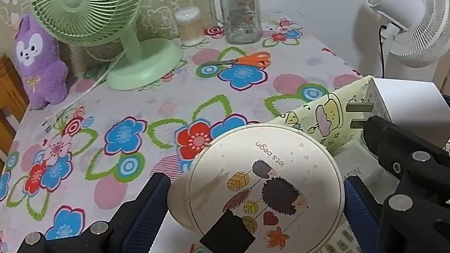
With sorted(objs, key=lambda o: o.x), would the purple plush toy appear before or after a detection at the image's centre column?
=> Before.
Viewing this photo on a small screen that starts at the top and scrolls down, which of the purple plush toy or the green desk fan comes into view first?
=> The green desk fan.
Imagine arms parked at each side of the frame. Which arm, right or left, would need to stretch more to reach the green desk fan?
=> Right.
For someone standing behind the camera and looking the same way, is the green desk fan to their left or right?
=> Left.
